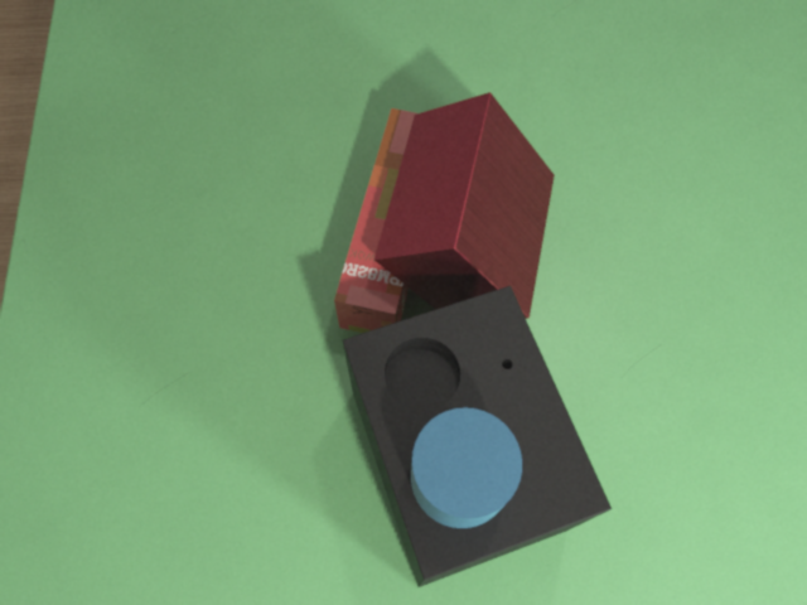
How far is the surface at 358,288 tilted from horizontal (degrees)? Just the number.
0
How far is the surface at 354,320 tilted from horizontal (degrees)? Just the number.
90
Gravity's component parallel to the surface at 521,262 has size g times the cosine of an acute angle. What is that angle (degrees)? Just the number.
37
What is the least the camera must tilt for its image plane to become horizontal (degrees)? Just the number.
24
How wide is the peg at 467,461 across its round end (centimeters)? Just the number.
3.8
